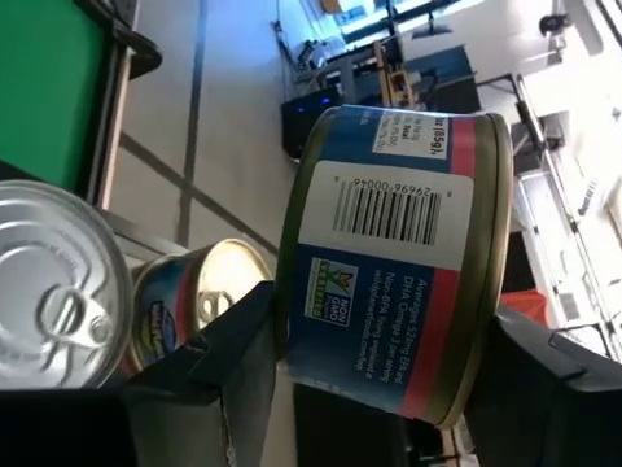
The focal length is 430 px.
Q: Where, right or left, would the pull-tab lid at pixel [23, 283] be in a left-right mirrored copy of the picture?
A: Right
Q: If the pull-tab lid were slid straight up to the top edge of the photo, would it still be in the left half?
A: Yes
